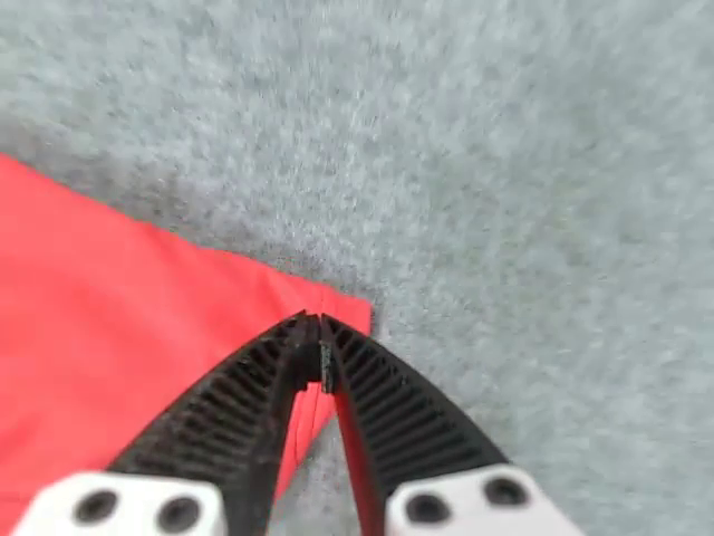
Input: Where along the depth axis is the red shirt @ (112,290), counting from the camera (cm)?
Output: 20.2 centimeters or so.
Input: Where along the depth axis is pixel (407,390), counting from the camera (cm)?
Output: 10.2 centimeters or so.
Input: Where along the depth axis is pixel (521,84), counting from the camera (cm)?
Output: 24.5 centimeters or so.
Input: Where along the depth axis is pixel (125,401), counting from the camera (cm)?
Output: 20.6 centimeters or so.
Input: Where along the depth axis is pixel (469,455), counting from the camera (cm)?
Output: 8.6 centimeters or so.
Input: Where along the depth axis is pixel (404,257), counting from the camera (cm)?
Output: 23.8 centimeters or so.
